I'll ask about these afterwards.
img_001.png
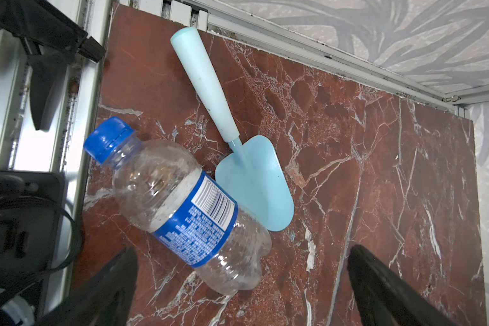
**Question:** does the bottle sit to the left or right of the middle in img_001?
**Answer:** Left.

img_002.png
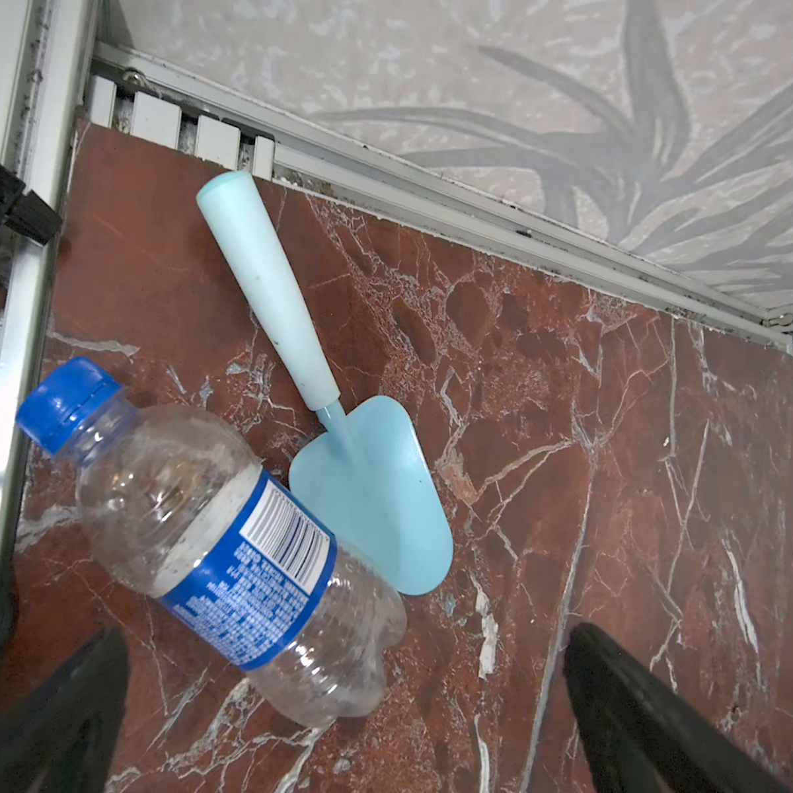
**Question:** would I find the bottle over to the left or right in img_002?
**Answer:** Left.

